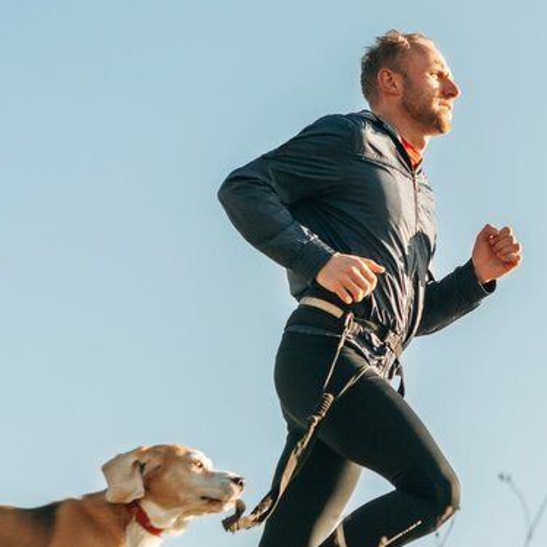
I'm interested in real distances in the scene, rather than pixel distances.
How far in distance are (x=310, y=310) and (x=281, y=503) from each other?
91 centimetres

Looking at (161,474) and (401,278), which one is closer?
(401,278)

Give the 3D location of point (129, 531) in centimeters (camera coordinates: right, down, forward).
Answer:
(-84, 150, 765)

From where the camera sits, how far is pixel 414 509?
5.52 metres

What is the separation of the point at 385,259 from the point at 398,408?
756 millimetres

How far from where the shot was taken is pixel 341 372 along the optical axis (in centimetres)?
568

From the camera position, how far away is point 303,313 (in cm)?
589

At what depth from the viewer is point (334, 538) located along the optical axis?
5629mm

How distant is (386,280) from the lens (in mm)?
5960

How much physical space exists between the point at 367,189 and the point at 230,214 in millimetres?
646

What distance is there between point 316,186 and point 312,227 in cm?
19

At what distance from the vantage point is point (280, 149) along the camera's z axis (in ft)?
20.2

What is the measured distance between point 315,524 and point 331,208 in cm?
145

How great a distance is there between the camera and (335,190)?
6.13 meters

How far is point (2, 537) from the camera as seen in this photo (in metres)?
7.68

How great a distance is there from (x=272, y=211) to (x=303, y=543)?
1493 mm

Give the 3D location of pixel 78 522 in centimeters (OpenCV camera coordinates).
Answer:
(-114, 145, 765)

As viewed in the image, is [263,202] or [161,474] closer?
[263,202]

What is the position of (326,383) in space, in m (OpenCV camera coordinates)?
(0.23, 0.47, 5.66)

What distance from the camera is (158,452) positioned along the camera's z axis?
774 centimetres
